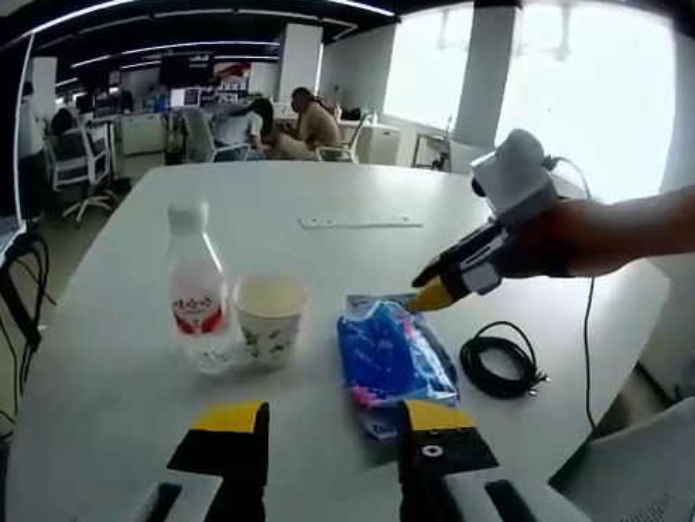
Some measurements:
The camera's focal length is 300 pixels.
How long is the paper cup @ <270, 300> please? approximately 3.5 in
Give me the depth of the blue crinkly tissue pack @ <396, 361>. approximately 11.6 in
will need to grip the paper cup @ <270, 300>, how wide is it approximately 2.4 in
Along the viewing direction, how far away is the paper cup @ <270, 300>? approximately 11.7 in
